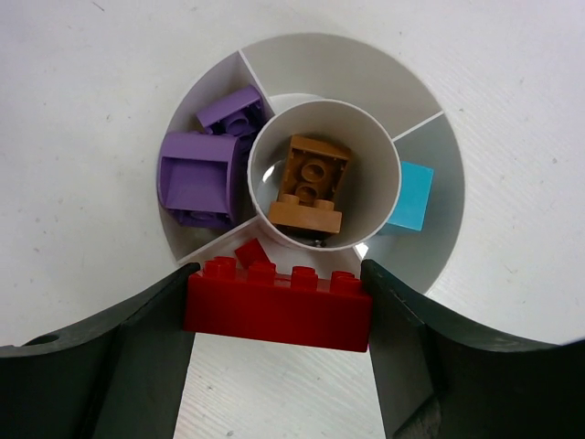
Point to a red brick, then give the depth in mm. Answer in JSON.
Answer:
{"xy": [276, 303], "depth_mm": 121}

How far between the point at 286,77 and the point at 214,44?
109mm

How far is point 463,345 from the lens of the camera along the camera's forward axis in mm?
61

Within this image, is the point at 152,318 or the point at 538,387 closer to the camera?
the point at 538,387

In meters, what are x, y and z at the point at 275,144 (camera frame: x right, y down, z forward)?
(-0.009, -0.037, 0.172)

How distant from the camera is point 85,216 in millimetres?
248

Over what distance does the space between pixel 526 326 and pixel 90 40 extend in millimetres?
386

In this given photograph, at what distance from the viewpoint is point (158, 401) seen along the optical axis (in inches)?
3.89

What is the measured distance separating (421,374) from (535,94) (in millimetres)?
299

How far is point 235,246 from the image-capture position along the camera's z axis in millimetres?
221

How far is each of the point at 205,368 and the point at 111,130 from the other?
179 millimetres

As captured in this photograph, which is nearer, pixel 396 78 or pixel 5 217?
pixel 396 78

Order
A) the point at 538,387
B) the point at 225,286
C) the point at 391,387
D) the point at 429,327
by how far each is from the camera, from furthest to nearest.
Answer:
the point at 225,286, the point at 391,387, the point at 429,327, the point at 538,387

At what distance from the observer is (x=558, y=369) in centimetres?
4.2

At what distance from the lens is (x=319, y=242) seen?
0.546ft

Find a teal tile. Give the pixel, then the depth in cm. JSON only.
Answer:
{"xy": [409, 208], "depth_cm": 17.5}

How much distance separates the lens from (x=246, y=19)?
0.266 meters

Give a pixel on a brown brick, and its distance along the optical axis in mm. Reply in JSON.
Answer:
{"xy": [310, 183], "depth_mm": 195}

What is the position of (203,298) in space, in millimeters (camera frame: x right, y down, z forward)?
(-31, 26, 122)

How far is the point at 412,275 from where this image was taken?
18.2cm
